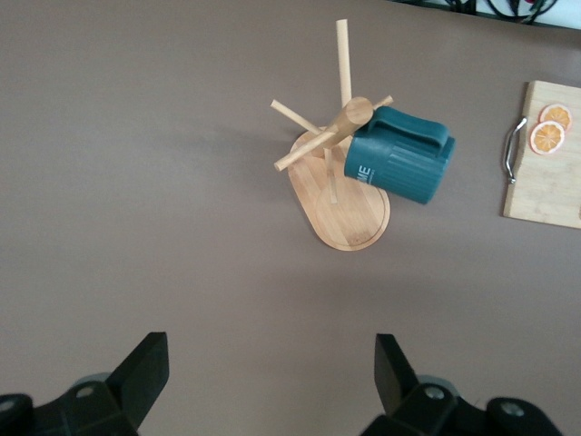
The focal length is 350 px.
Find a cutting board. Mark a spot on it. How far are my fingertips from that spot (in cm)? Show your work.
Where the fingertips would meet: at (271, 355), depth ≈ 16.4 cm
Cutting board: at (546, 191), depth ≈ 61.5 cm
Forward = object depth - fingertip depth = 61.5 - 16.4 = 45.1 cm
Right of the fingertips ≈ 45.6 cm
Down from the fingertips ≈ -11.6 cm
Distance = √(forward² + right² + down²) = √(45.1² + 45.6² + (-11.6)²) = 65.2 cm
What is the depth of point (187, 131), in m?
0.579
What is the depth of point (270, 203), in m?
0.598
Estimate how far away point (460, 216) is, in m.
0.625
